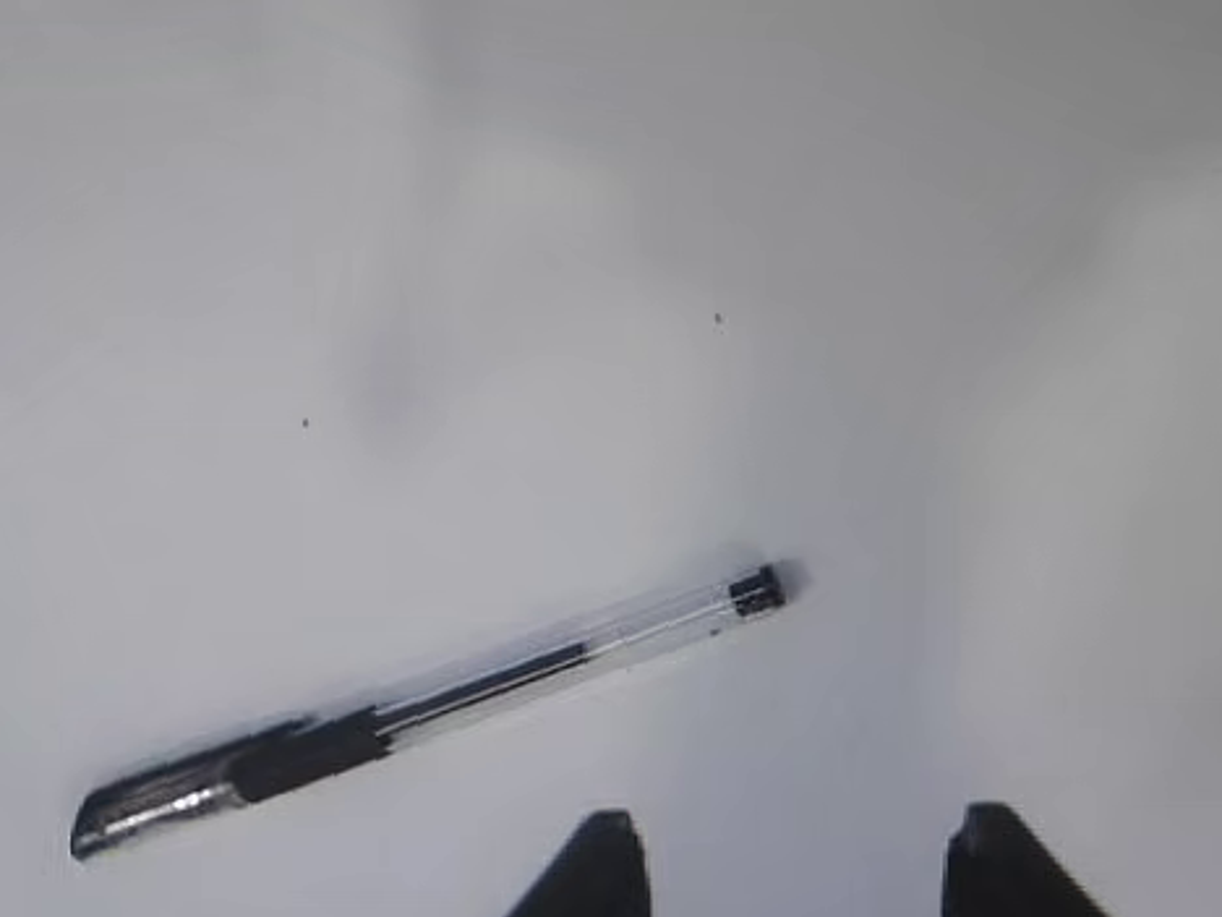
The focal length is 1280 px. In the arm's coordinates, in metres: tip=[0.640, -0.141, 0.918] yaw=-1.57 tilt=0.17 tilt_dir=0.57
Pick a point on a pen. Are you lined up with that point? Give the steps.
Pen: at (494, 683)
Spot straight below the gripper: (835, 533)
Gap right in the picture ≈ -0.065 m
Gap up in the picture ≈ -0.030 m
Picture right, in the arm's axes = (cos(yaw), sin(yaw)) = (cos(-1.57), sin(-1.57)) = (0.001, -1.000)
Picture up, in the arm's axes = (-sin(yaw), cos(yaw)) = (1.000, 0.001)
Move = gap right * picture right + gap up * picture up = -0.065 * (0.001, -1.000) + (-0.030) * (1.000, 0.001) = (-0.030, 0.065) m
New position = tip + move = (0.640, -0.141) + (-0.030, 0.065) = (0.610, -0.076) m
Length of the move = sqrt((-0.030)^2 + 0.065^2) = 0.072 m
Lined up (within 0.02 m)? 0.072 >= 0.02, so no
